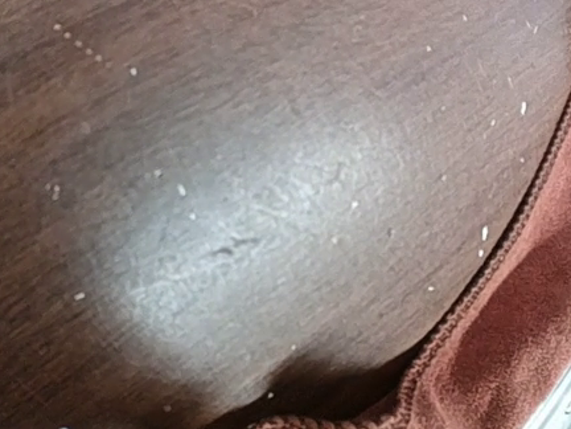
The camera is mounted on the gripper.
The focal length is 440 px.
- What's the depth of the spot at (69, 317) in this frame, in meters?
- 0.076 m.
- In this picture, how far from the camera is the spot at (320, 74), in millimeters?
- 97 mm.
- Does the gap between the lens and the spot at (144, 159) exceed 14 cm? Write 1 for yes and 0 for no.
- 0
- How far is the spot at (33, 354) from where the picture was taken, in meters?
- 0.073 m.
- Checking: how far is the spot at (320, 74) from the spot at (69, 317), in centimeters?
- 7.3 cm.
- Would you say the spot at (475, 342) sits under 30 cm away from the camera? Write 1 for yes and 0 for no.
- 1
